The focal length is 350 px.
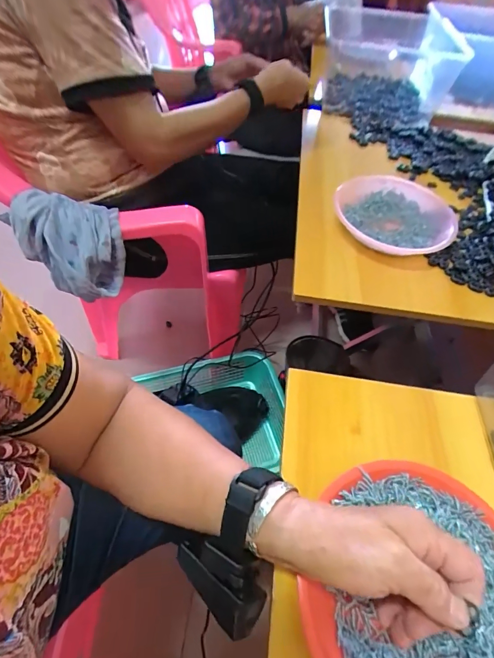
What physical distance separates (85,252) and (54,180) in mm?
144

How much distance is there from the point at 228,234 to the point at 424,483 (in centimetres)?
63.6

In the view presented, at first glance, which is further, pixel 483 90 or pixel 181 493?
pixel 483 90

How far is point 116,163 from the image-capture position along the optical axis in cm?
59.9

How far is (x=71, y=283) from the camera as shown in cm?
56.5

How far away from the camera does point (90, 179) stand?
1.912ft

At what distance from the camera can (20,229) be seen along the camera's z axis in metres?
0.53

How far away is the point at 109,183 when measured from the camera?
23.47 inches

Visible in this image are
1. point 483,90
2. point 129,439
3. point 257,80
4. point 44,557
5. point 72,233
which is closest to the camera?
point 44,557

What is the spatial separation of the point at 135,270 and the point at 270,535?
23.46 inches

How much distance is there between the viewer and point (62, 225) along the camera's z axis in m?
0.53

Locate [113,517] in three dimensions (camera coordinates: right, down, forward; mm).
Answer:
(-130, 184, 343)

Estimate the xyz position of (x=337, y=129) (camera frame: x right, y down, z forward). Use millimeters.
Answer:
(201, -443, 780)

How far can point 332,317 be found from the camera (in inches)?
42.59

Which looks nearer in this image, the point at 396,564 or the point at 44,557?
the point at 396,564

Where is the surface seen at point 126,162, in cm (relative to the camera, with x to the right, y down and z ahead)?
(-20.4, -28.2, 59.4)

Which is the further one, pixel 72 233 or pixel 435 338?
pixel 435 338

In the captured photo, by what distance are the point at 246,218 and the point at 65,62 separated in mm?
426

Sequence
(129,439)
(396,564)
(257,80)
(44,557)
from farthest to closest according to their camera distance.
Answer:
(257,80)
(129,439)
(44,557)
(396,564)

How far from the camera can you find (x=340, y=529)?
0.23 m

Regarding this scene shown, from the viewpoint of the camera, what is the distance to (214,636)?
649 mm

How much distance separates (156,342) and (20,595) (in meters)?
0.90

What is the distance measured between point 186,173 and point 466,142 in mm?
595
